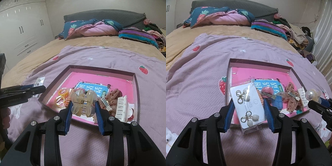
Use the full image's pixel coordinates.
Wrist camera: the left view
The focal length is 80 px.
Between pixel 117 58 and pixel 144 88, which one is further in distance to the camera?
pixel 117 58

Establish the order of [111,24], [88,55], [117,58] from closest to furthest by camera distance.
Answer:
1. [117,58]
2. [88,55]
3. [111,24]

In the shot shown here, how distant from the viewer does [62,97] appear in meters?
0.256

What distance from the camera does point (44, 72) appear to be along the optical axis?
16.20 inches

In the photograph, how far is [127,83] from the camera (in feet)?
0.914

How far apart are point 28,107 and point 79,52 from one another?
1.571 feet

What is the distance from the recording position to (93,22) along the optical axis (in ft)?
3.264

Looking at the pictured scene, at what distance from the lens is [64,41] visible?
115.0cm

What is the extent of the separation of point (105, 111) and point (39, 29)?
2796 millimetres

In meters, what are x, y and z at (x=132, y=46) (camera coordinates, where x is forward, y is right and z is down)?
(0.602, 0.489, -0.362)

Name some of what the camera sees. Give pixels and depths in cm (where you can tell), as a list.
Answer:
- white comb clip [121, 108]: 16.3 cm
- tray [137, 92]: 20.5 cm
- lilac blanket [161, 89]

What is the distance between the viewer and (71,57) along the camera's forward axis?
0.508 m

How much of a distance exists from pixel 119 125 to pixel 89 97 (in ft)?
0.203

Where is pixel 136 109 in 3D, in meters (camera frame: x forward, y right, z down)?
(0.175, 0.150, 0.075)

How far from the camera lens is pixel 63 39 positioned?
1.352m

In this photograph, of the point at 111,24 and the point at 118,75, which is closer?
the point at 118,75

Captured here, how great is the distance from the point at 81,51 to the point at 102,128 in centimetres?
55.6

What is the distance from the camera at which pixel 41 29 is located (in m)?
1.844
